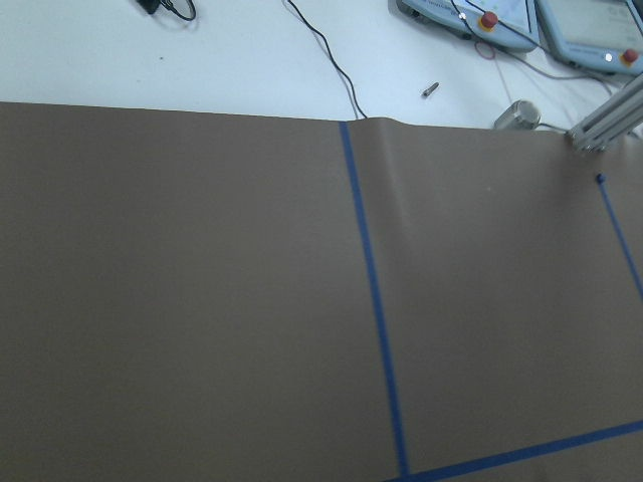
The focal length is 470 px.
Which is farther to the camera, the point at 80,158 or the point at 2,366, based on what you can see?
the point at 80,158

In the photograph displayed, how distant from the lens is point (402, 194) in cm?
51.0

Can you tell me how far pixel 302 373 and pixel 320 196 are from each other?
184 mm

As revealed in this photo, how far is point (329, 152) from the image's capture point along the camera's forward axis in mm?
522

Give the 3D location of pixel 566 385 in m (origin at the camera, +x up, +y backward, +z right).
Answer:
(-0.147, -0.486, 0.254)

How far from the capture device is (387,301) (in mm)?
455

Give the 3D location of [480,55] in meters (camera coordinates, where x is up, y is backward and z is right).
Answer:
(0.316, -0.784, 0.266)

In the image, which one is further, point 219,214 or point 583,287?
point 583,287

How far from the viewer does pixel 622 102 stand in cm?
56.1

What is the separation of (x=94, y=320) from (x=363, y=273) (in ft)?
0.839

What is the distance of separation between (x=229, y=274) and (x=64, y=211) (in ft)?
0.495

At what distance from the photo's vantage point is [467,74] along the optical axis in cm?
74.8

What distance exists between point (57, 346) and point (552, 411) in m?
0.460

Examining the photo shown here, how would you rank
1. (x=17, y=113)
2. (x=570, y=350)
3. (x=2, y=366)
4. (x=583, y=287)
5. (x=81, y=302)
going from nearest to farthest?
(x=2, y=366) < (x=81, y=302) < (x=17, y=113) < (x=570, y=350) < (x=583, y=287)

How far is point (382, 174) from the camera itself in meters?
0.513

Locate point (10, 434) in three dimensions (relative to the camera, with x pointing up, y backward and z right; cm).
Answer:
(-14.0, -33.9, -22.8)

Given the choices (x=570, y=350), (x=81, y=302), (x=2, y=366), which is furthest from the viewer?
(x=570, y=350)

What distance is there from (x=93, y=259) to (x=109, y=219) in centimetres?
3.9

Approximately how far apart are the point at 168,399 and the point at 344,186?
0.906ft

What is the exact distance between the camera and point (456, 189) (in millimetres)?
534

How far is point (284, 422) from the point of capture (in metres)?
0.420

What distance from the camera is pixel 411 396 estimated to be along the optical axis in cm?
42.6
